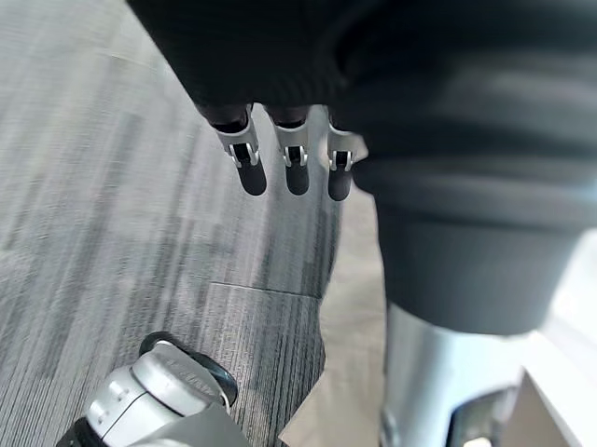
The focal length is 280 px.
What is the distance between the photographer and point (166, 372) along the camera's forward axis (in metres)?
0.238

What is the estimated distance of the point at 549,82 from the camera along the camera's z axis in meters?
0.046

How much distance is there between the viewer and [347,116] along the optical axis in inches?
2.49

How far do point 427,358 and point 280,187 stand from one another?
0.563 m

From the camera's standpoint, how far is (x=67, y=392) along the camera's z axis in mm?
423

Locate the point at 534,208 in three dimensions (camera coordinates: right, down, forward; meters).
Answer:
(0.044, -0.005, 0.055)

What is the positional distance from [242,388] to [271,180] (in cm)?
40.6

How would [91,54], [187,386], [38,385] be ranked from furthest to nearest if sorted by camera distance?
[91,54]
[38,385]
[187,386]

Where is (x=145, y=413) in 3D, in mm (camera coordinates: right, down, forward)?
(-121, 136, 212)

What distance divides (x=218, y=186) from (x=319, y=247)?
243 mm

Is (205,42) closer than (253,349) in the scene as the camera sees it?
Yes

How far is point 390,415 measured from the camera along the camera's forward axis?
0.087 metres

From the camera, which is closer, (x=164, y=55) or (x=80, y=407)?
(x=164, y=55)

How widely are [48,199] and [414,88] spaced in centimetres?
62.6

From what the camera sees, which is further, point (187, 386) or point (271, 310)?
point (271, 310)

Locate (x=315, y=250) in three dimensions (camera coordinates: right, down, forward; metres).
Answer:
(0.020, 0.040, 0.597)

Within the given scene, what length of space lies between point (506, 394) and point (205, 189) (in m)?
0.567

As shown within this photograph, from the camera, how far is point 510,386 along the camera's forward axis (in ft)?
0.237

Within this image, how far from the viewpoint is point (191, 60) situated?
7.1cm

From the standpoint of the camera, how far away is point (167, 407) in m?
0.220

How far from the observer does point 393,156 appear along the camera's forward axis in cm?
6.1

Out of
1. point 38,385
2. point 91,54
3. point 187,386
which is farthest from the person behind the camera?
point 91,54

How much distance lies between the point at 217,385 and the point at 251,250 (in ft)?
0.980
